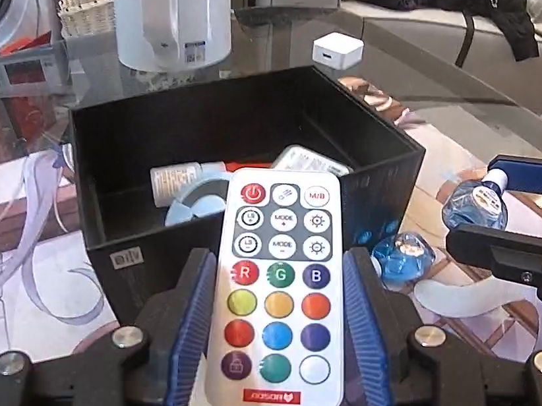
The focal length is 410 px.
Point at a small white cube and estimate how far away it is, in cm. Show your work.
Pixel: (339, 51)
Edges: (314, 42), (361, 59)
Span in the image = sqrt((361 - 314)^2 + (59 - 42)^2) = 50 px
Real span: about 6.2 cm
Depth = focal length * real span / span in the image = 410 * 6.2 / 50 = 50.8 cm
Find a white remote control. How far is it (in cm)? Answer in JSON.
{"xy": [277, 331], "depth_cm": 11.0}
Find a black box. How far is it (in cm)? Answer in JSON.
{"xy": [244, 119], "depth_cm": 28.6}
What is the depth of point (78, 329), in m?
0.18
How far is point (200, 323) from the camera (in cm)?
9.6
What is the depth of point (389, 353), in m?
0.07
